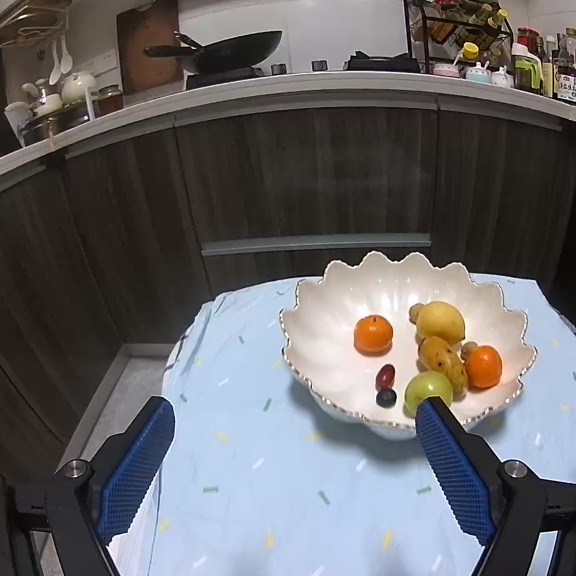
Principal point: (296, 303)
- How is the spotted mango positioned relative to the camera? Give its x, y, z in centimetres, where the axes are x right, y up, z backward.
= (14.8, -5.5, -31.2)
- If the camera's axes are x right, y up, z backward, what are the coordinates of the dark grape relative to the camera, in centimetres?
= (9.3, -9.0, -32.3)
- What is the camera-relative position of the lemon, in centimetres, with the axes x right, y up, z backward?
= (16.6, -1.3, -35.6)
